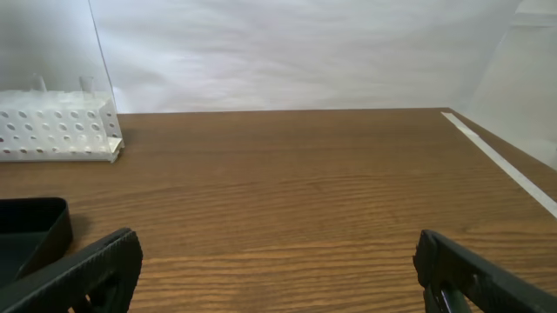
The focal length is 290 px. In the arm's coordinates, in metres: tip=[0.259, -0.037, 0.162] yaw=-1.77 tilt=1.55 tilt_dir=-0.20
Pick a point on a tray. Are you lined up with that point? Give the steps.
Tray: pixel (31, 228)
Spot straight below the gripper: below the image
Error right in the image ≈ -0.265 m
Error up in the image ≈ 0.156 m
Image right, in the arm's axes = (cos(yaw), sin(yaw)) = (cos(-1.77), sin(-1.77)) = (-0.198, -0.980)
Image up, in the arm's axes = (-sin(yaw), cos(yaw)) = (0.980, -0.198)
Move = error right × image right + error up × image up = -0.265 × (-0.198, -0.980) + 0.156 × (0.980, -0.198) = (0.205, 0.229) m
New position = tip + move = (0.259, -0.037) + (0.205, 0.229) = (0.464, 0.192) m
Distance to move = √(0.205² + 0.229²) = 0.307 m
Lined up (within 0.02 m)? 0.307 ≥ 0.02, so no
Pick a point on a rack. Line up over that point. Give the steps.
Rack: pixel (57, 128)
Spot straight below the gripper: below the image
Error right in the image ≈ -0.314 m
Error up in the image ≈ 0.296 m
Image right, in the arm's axes = (cos(yaw), sin(yaw)) = (cos(-1.77), sin(-1.77)) = (-0.198, -0.980)
Image up, in the arm's axes = (-sin(yaw), cos(yaw)) = (0.980, -0.198)
Move = error right × image right + error up × image up = -0.314 × (-0.198, -0.980) + 0.296 × (0.980, -0.198) = (0.352, 0.249) m
New position = tip + move = (0.259, -0.037) + (0.352, 0.249) = (0.611, 0.212) m
Distance to move = √(0.352² + 0.249²) = 0.431 m
Lined up before the move (within 0.02 m)? 0.431 ≥ 0.02, so no
